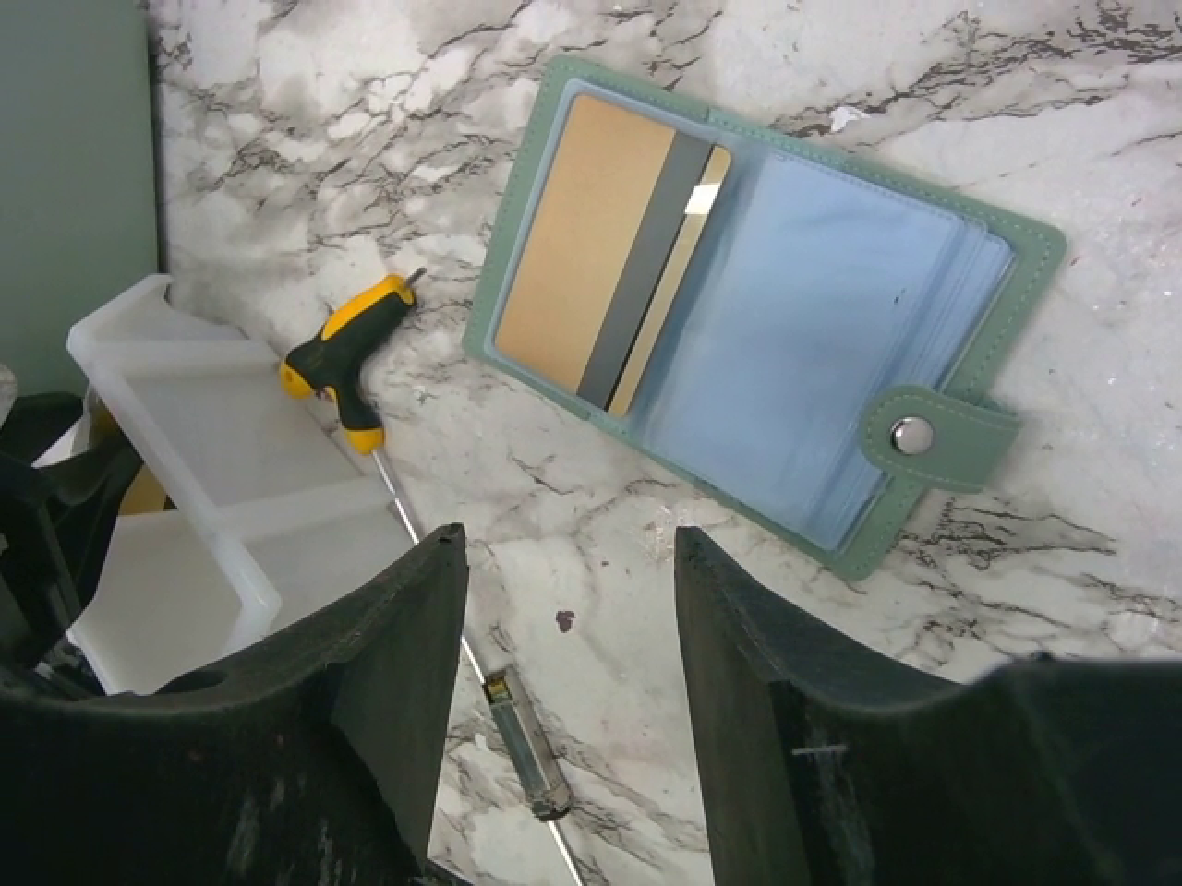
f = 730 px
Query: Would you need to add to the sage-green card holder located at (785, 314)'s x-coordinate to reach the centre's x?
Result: no
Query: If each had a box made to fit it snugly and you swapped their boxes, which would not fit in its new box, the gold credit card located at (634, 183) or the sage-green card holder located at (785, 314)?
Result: the sage-green card holder
